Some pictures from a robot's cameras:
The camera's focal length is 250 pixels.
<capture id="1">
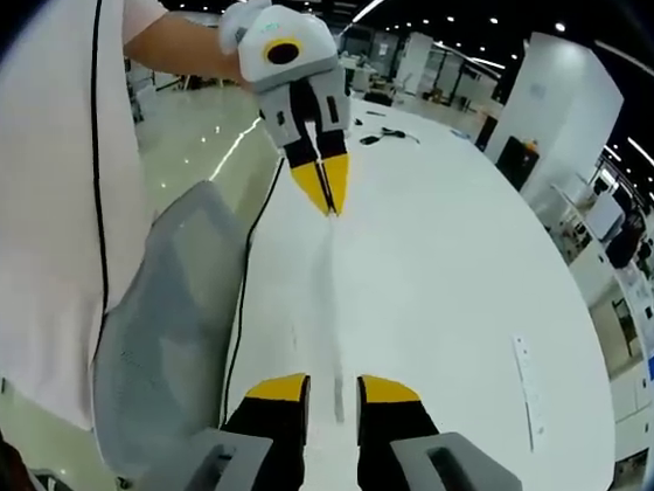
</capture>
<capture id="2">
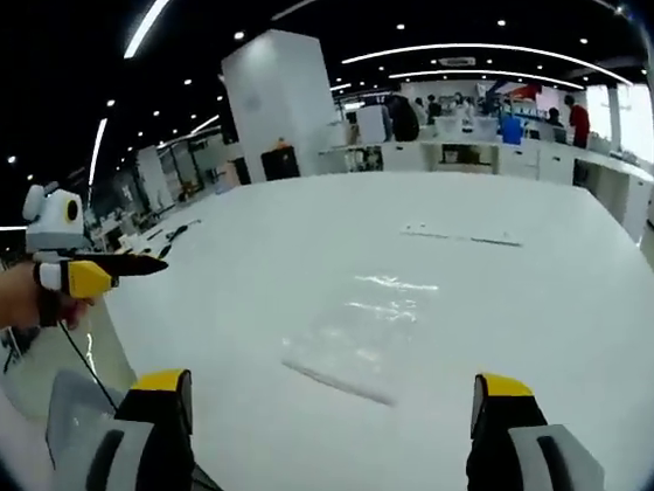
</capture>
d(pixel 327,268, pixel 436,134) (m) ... 2.27
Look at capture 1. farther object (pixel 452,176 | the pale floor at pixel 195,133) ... pale floor at pixel 195,133
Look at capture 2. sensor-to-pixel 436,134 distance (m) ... 2.11
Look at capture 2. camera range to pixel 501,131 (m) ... 1.73
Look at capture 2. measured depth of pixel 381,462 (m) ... 0.16
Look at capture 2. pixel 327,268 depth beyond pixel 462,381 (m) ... 0.27
